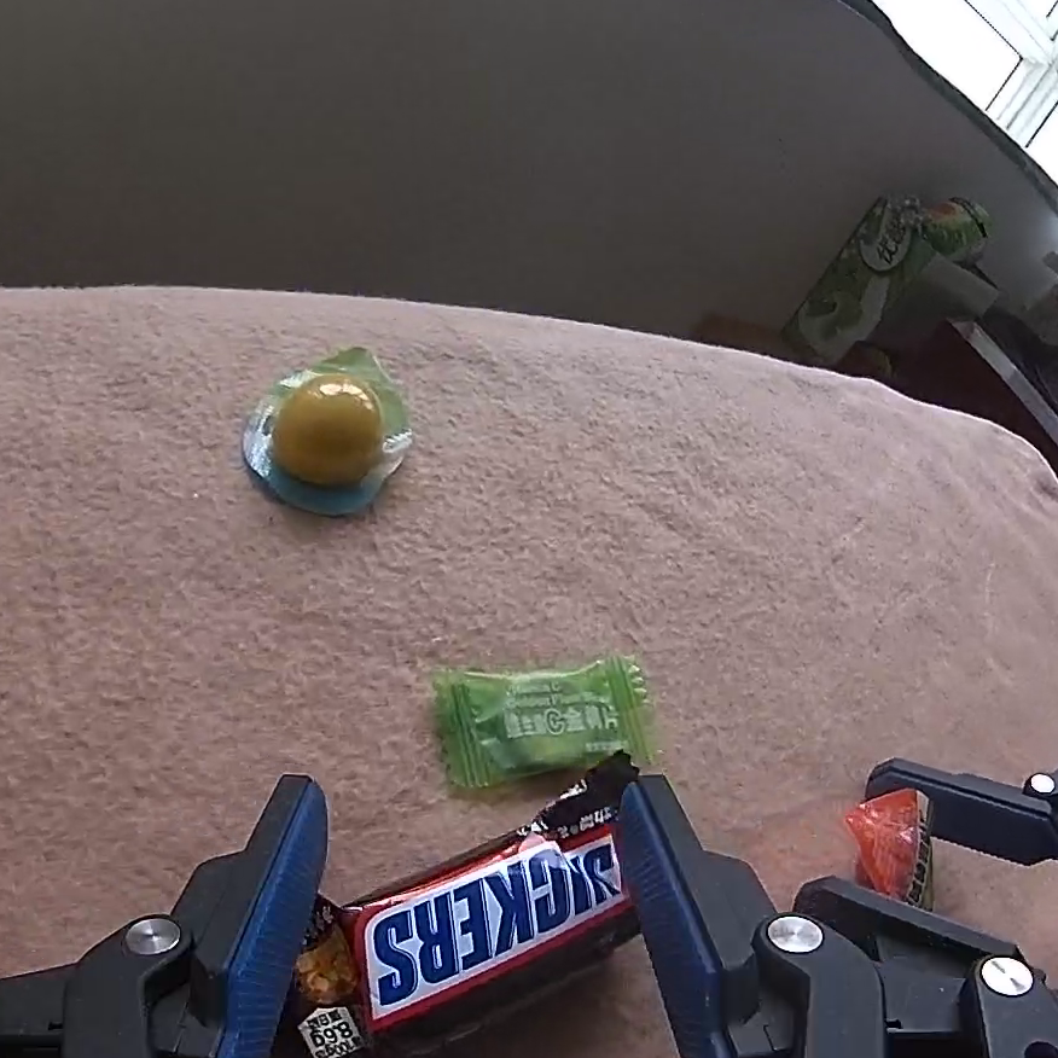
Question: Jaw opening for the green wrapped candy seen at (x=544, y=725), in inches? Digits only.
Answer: 0.9

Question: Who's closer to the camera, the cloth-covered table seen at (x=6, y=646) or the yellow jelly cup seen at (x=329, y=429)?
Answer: cloth-covered table

